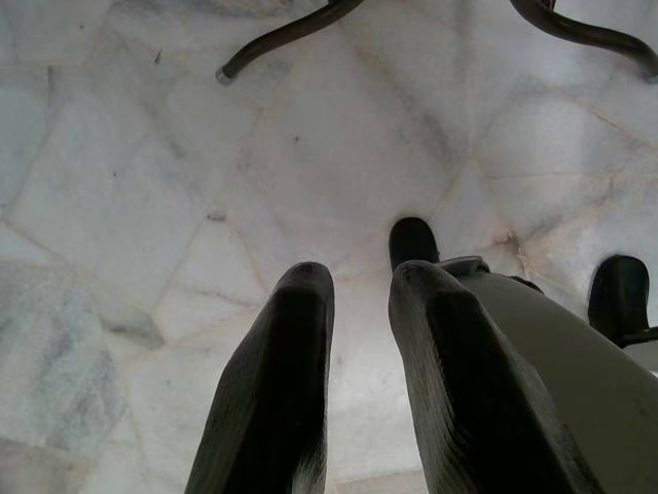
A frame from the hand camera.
[request] What's the distance from my viewpoint to the point at (227, 193)? Measure in centimeters.
[reply] 69.5
[request] Please report the distance between the lens and the point at (447, 127). Measure in centimeters.
[reply] 64.6
[request] Estimate the camera's range to the point at (147, 416). Measure in centimeters.
[reply] 73.9
[request] I need to know if the point at (92, 187) is closer than 40 cm to the camera. Answer yes or no.
[reply] No
